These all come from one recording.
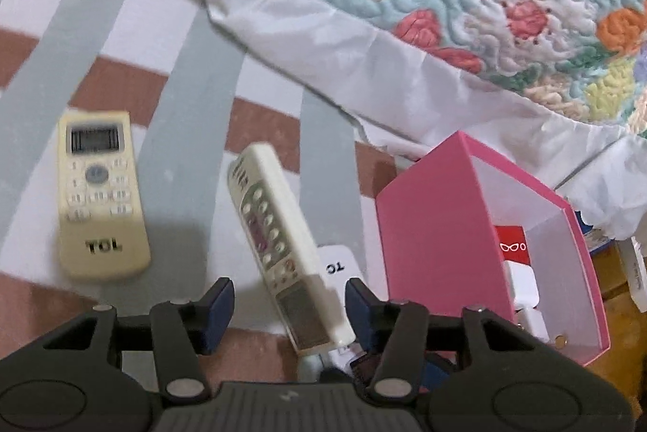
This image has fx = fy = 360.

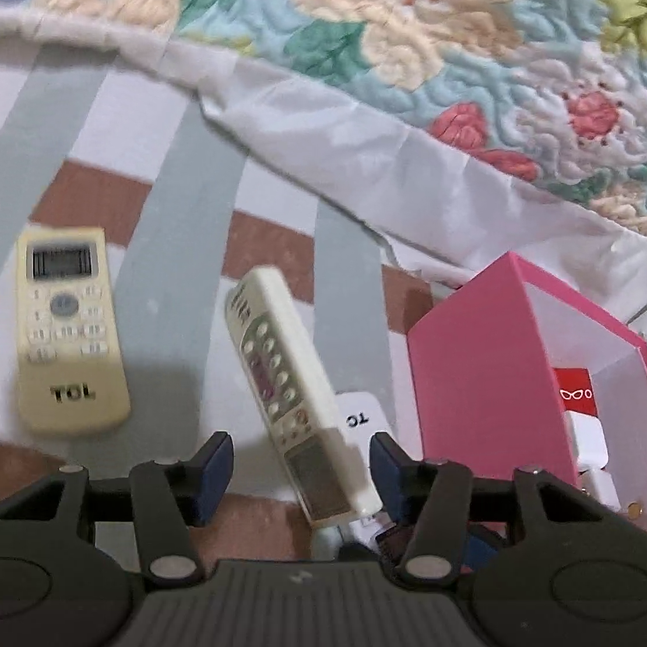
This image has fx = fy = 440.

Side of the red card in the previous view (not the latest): right.
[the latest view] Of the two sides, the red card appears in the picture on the right.
